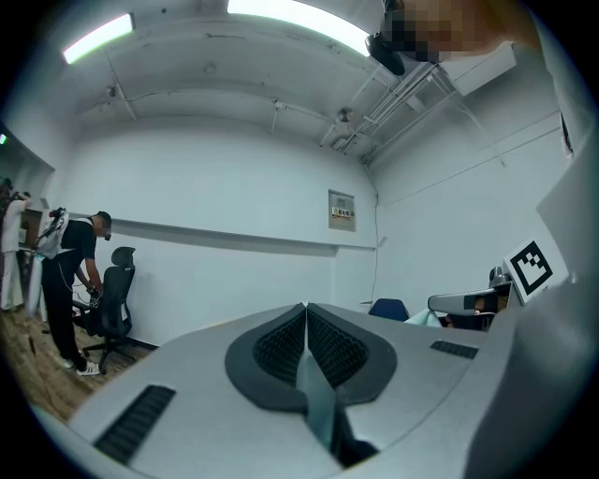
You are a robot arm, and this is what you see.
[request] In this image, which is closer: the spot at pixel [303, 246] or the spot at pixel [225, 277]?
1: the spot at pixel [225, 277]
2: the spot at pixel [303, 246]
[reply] 1
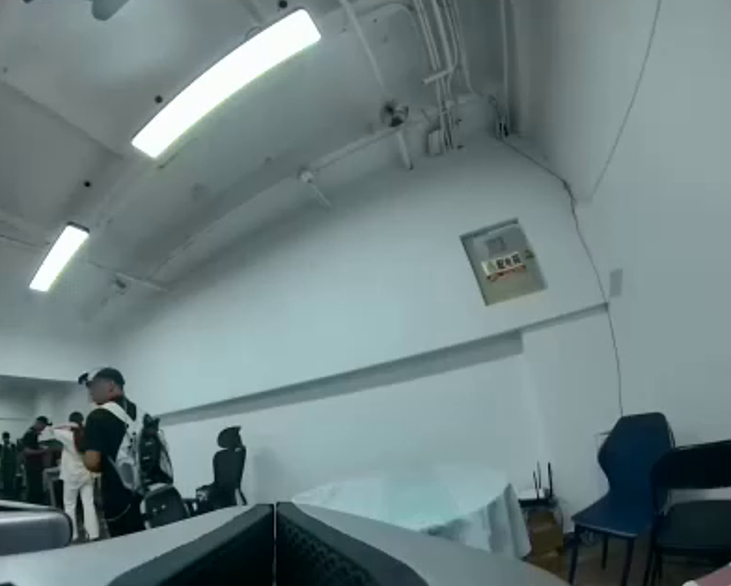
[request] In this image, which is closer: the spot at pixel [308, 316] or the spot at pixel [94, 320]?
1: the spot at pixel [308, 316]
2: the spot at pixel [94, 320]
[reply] 1
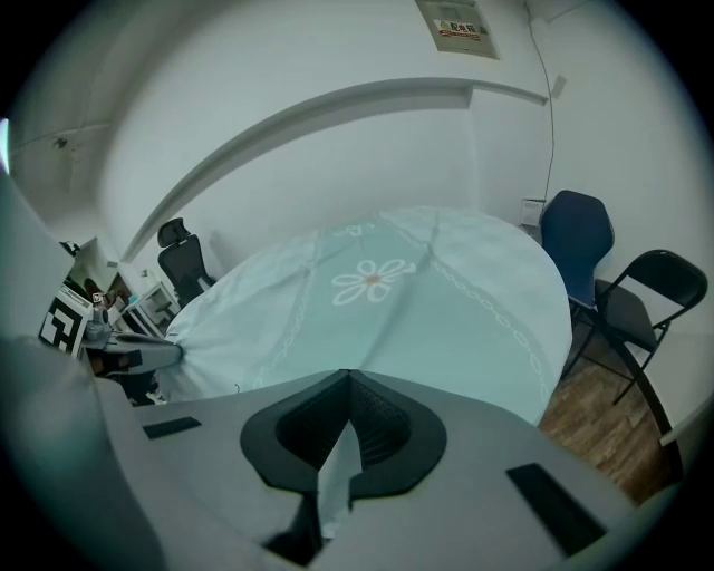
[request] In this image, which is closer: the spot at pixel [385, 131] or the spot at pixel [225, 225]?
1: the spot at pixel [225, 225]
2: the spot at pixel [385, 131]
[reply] 2
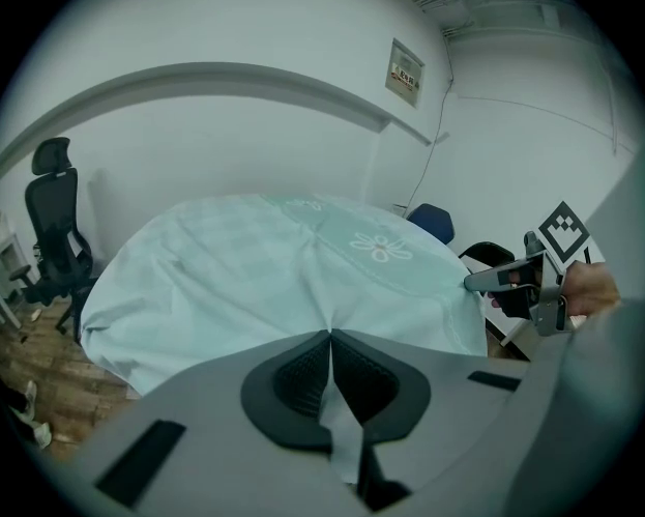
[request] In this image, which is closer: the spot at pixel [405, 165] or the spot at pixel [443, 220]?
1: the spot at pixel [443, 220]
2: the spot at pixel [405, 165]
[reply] 1
